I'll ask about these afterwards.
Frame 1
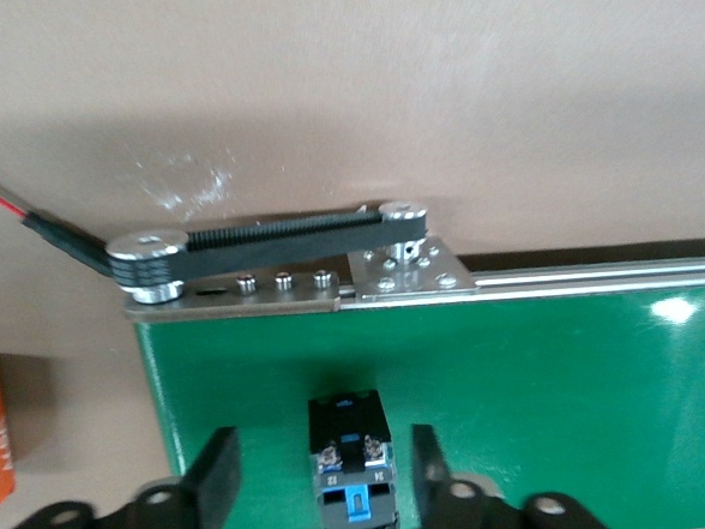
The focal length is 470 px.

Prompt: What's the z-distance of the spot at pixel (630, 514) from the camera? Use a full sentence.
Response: The camera is separated from the spot at pixel (630, 514) by 0.235 metres.

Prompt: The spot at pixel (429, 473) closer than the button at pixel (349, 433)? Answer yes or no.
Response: Yes.

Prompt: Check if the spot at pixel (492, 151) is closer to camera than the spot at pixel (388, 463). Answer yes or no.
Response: No.

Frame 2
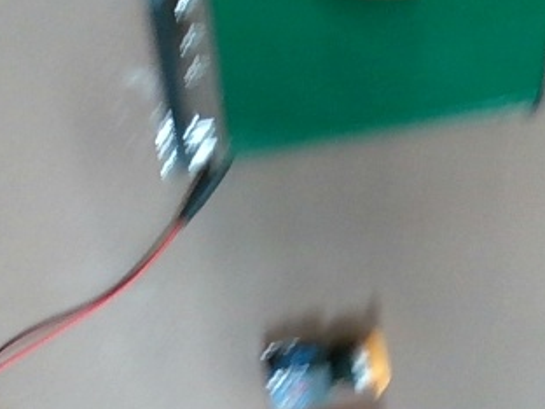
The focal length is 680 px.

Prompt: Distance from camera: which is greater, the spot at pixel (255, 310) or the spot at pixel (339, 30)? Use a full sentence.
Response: Between the spot at pixel (255, 310) and the spot at pixel (339, 30), the more distant from the lens is the spot at pixel (255, 310).

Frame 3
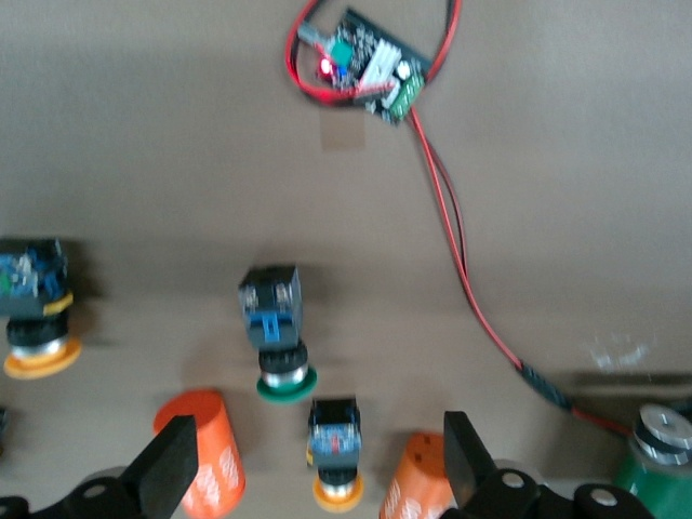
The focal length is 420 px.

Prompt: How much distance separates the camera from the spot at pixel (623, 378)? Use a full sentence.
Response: The spot at pixel (623, 378) appears at a camera distance of 0.304 metres.

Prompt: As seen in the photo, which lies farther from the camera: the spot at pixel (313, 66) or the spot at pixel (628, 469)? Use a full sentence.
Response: Comparing the spot at pixel (313, 66) with the spot at pixel (628, 469), the object at greater depth is the spot at pixel (628, 469).

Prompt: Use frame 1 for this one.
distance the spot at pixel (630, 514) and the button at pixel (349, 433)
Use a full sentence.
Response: The distance from the spot at pixel (630, 514) to the button at pixel (349, 433) is 0.172 metres.

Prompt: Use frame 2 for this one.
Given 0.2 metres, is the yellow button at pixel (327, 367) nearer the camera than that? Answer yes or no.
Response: No.

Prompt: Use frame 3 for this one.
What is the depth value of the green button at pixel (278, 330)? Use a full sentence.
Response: The image puts the green button at pixel (278, 330) at a depth of 0.237 metres.

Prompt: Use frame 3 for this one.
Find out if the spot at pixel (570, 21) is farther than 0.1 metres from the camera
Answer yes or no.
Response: Yes.

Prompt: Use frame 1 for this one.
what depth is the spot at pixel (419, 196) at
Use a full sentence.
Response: The spot at pixel (419, 196) has a depth from the camera of 0.235 metres.

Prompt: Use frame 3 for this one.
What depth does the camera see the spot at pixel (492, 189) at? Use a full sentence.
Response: The image puts the spot at pixel (492, 189) at a depth of 0.241 metres.

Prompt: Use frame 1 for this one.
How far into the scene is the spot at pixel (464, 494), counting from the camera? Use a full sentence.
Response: Measured from the camera, the spot at pixel (464, 494) is 0.110 metres away.

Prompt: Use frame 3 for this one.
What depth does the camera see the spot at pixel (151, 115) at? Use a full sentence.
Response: The spot at pixel (151, 115) appears at a camera distance of 0.219 metres.

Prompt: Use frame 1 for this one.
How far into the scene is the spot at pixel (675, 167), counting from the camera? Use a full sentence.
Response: The image puts the spot at pixel (675, 167) at a depth of 0.244 metres.

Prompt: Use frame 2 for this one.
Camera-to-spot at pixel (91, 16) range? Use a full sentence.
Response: The camera sees the spot at pixel (91, 16) at a depth of 0.331 metres.

